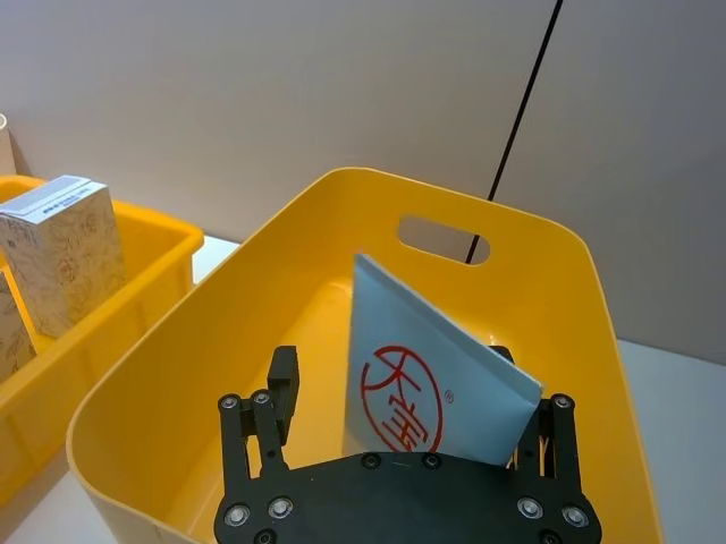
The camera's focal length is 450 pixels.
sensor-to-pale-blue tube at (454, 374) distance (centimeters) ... 13
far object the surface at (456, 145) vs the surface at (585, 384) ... surface at (456, 145)
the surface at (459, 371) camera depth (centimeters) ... 13
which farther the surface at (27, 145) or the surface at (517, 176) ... surface at (27, 145)
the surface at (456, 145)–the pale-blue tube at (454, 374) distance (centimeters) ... 27
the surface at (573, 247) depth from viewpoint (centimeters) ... 33
